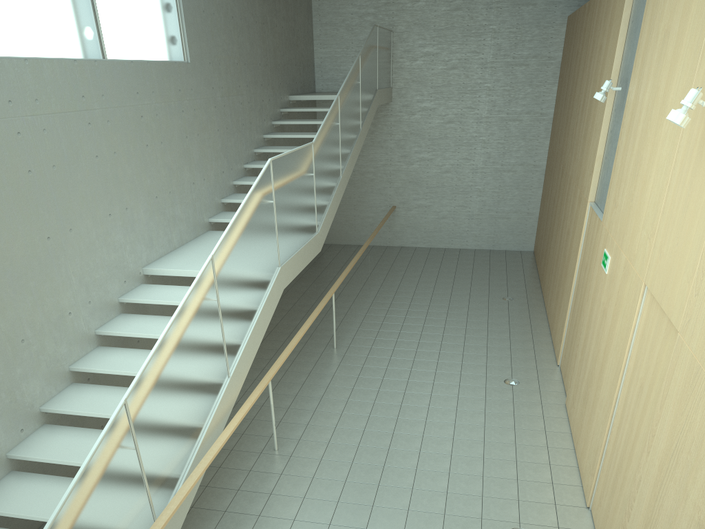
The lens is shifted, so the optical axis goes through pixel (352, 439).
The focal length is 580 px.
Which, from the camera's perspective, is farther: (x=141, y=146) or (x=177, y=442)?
(x=141, y=146)

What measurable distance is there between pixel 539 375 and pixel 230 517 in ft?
14.6

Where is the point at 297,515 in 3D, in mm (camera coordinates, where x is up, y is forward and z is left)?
(-675, 5203, 493)

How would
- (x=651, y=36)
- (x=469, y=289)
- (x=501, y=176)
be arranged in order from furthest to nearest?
(x=501, y=176) > (x=469, y=289) > (x=651, y=36)

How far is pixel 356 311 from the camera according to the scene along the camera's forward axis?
31.5ft

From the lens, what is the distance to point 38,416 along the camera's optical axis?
498 cm

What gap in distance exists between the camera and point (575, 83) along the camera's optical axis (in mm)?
8560

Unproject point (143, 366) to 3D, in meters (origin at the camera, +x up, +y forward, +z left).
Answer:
(0.46, 3.68, 1.31)

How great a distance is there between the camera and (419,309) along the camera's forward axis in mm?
9633

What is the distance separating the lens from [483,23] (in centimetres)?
1071

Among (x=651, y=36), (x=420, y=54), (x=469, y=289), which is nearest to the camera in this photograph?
(x=651, y=36)

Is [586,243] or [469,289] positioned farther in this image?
[469,289]

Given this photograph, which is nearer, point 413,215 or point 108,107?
point 108,107

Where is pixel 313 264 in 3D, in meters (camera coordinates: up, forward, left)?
(3.61, 12.02, 0.80)

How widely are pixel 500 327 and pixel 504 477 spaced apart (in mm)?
3961

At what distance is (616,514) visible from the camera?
14.3 feet

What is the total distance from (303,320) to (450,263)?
4.17 m

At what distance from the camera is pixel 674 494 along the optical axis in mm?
3170

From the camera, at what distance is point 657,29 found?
4.42 metres

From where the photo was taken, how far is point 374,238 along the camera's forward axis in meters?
13.1

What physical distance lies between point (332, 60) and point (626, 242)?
30.6 ft

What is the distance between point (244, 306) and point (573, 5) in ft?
31.5

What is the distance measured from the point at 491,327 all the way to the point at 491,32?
6081 mm
